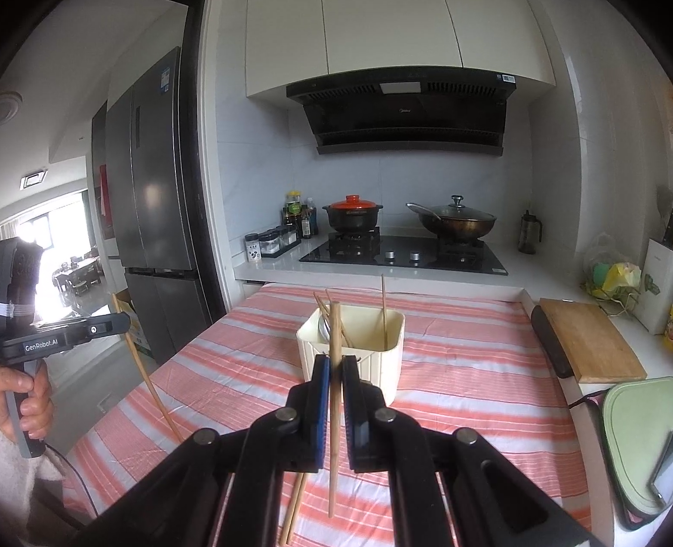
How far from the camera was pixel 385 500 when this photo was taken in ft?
0.778

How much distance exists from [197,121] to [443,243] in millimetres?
1016

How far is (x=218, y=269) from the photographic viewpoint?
93.0cm

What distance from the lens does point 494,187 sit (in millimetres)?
1060

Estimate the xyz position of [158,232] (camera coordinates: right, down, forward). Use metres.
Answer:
(-0.818, -0.207, 1.015)

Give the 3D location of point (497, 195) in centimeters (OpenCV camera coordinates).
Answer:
(77.3, -38.7, 106.8)

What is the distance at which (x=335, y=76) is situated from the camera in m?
0.800

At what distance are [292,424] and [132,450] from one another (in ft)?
1.542

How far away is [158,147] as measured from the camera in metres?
0.854

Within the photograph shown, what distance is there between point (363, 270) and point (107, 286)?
9.089 feet

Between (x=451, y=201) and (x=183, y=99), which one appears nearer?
(x=183, y=99)

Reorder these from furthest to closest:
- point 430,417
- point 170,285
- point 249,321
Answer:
1. point 170,285
2. point 249,321
3. point 430,417

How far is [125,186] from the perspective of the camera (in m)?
1.029

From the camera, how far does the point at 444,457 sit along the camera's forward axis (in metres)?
0.059

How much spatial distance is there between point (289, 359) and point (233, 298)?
562 mm

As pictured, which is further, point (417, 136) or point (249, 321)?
point (417, 136)

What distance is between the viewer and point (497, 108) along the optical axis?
2.541 feet

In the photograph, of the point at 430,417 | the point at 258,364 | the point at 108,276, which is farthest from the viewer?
the point at 108,276

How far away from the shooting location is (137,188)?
991 millimetres

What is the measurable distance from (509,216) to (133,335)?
268.9cm

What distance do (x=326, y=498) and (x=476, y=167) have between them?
132.9 cm

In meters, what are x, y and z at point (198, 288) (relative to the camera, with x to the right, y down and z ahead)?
(-0.584, 0.056, 1.015)

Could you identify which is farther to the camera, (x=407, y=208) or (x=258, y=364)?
(x=407, y=208)
